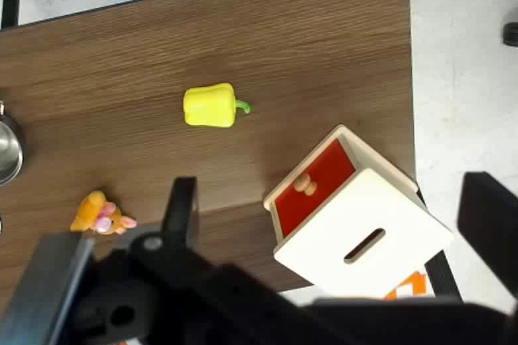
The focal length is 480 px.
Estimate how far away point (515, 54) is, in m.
1.35
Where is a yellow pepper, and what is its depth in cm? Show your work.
Location: (210, 103)
Opposite edges: (183, 105), (248, 105)
Size in pixels = 248 - 183 = 65 px
Actual size ≈ 7.5 cm
Depth = focal length · actual size / size in pixels = 480 · 7.5 / 65 = 55.4 cm
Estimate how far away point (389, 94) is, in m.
0.58
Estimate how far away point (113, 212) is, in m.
0.59
